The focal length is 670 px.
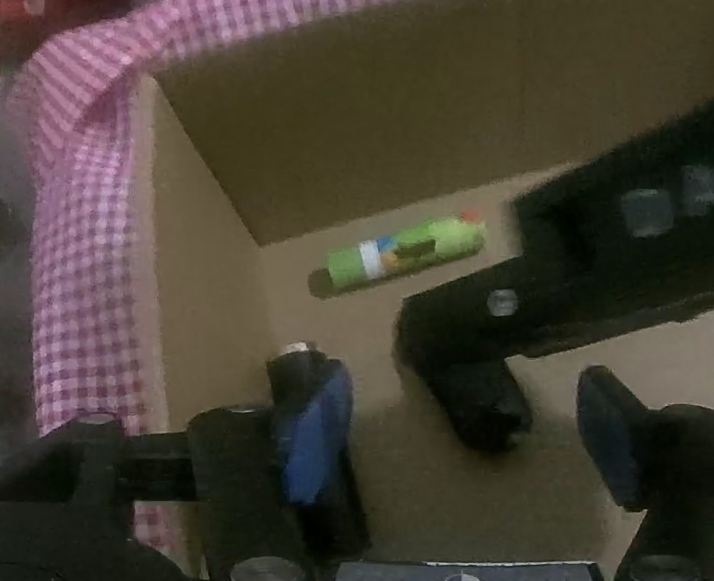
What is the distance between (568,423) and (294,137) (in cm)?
13.6

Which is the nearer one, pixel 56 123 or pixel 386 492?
pixel 386 492

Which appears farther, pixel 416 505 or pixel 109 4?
pixel 109 4

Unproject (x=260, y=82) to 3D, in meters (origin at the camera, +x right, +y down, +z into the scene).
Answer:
(-0.030, -0.061, 0.194)

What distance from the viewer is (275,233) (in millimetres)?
263

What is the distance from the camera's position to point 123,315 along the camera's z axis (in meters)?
0.269

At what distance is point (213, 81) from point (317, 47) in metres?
0.033

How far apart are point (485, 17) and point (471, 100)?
34 mm

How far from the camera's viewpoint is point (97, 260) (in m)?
0.282

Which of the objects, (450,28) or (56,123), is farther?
(56,123)

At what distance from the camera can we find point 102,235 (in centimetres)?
28.6

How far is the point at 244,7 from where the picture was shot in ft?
1.018

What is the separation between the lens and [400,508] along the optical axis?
22.2cm

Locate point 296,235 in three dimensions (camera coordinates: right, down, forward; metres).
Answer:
(-0.024, -0.022, 0.267)

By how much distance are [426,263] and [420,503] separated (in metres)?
0.090

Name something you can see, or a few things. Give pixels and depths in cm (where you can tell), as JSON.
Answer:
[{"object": "open cardboard box", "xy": [464, 60], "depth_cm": 20.3}, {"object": "pink checked cloth", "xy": [87, 204], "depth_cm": 29.5}, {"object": "green tube", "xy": [406, 254], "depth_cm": 25.2}, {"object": "black cylinder", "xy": [295, 368]}]

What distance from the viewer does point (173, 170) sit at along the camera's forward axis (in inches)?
7.54

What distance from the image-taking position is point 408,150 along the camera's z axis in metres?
0.234
